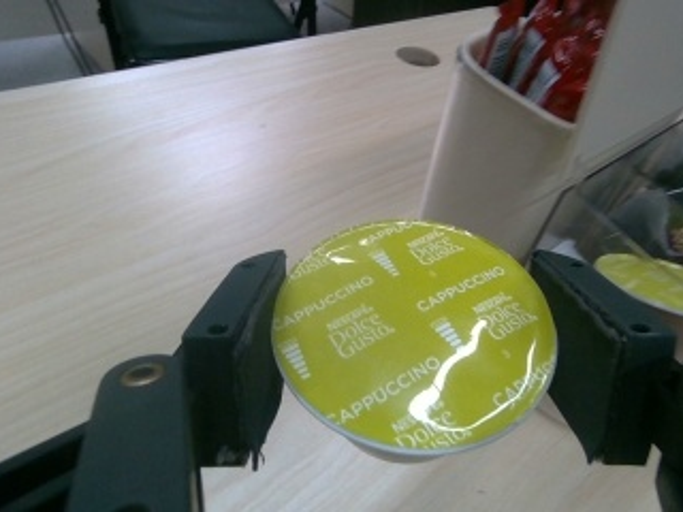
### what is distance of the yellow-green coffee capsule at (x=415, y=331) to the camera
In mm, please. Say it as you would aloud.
Seventy-three millimetres

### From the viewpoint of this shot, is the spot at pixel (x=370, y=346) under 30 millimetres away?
No

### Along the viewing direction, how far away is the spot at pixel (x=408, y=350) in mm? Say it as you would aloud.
Seventy-one millimetres

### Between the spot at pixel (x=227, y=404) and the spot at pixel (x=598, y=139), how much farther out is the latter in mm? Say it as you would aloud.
Ninety-seven millimetres

